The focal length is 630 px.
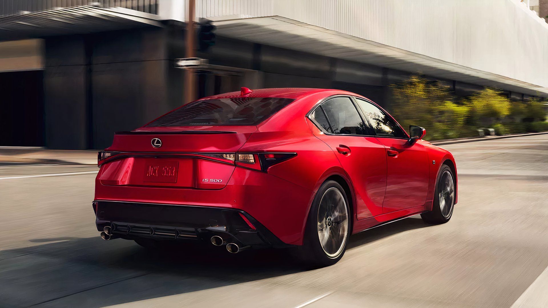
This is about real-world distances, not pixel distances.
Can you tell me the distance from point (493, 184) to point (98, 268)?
29.4 ft

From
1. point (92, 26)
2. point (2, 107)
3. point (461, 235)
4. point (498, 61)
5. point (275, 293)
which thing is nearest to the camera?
point (275, 293)

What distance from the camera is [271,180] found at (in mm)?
4656

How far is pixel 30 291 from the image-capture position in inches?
178

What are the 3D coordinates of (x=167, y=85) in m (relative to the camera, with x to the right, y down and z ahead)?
(-4.10, -2.63, 24.12)

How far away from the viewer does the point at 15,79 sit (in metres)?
27.7

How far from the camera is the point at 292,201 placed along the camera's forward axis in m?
4.79

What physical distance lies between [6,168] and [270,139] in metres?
13.5

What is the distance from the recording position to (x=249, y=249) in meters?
5.00

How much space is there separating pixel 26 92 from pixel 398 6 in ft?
65.1

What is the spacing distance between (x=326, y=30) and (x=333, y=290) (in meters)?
23.5

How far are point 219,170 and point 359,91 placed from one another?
34571 millimetres

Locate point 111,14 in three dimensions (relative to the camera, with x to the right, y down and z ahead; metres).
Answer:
(-5.47, -4.69, 21.03)

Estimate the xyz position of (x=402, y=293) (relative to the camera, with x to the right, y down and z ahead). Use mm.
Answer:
(913, 991, 4461)

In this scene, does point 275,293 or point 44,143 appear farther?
point 44,143

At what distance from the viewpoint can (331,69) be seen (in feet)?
114

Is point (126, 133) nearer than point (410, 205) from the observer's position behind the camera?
Yes

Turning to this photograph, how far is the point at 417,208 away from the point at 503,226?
1268 mm

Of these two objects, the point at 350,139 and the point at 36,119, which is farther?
the point at 36,119

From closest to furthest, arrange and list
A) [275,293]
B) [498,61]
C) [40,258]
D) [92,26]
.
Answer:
[275,293], [40,258], [92,26], [498,61]

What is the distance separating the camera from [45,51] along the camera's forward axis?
2648 centimetres

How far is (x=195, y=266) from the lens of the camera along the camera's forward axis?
5211mm

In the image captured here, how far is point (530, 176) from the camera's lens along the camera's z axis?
13461 millimetres
